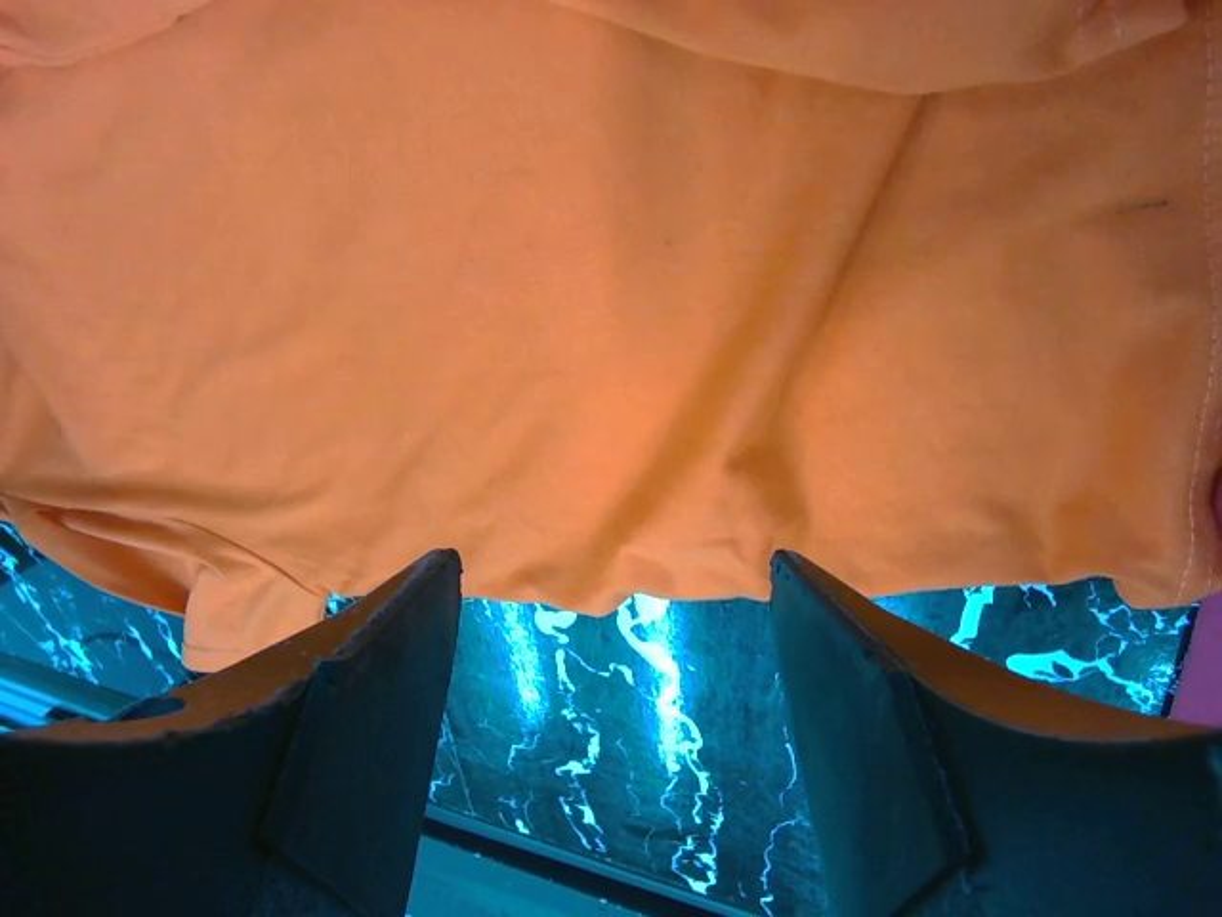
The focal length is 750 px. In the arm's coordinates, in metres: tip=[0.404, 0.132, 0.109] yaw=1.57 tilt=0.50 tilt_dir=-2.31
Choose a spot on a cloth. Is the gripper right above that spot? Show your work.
Cloth: at (613, 300)
Going straight down, the gripper lands at: (732, 379)
Gap right in the picture ~ -0.037 m
Gap up in the picture ~ 0.020 m
Picture right, in the arm's axes = (cos(yaw), sin(yaw)) = (cos(1.57), sin(1.57)) = (0.001, 1.000)
Picture up, in the arm's axes = (-sin(yaw), cos(yaw)) = (-1.000, 0.001)
Move = gap right * picture right + gap up * picture up = -0.037 * (0.001, 1.000) + 0.020 * (-1.000, 0.001) = (-0.020, -0.037) m
Goal = tip + move = (0.404, 0.132) + (-0.020, -0.037) = (0.384, 0.095) m
Length of the move = sqrt((-0.020)**2 + (-0.037)**2) = 0.042 m
Lined up (within 0.02 m)? 0.042 >= 0.02, so no
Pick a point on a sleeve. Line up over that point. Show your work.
Sleeve: at (892, 46)
Going straight down, the gripper lands at: (732, 379)
Gap right in the picture ~ 0.033 m
Gap up in the picture ~ 0.089 m
Picture right, in the arm's axes = (cos(yaw), sin(yaw)) = (cos(1.57), sin(1.57)) = (0.001, 1.000)
Picture up, in the arm's axes = (-sin(yaw), cos(yaw)) = (-1.000, 0.001)
Move = gap right * picture right + gap up * picture up = 0.033 * (0.001, 1.000) + 0.089 * (-1.000, 0.001) = (-0.089, 0.033) m
Goal = tip + move = (0.404, 0.132) + (-0.089, 0.033) = (0.315, 0.165) m
Length of the move = sqrt((-0.089)**2 + 0.033**2) = 0.095 m
Already lined up (within 0.02 m)? 0.095 >= 0.02, so no
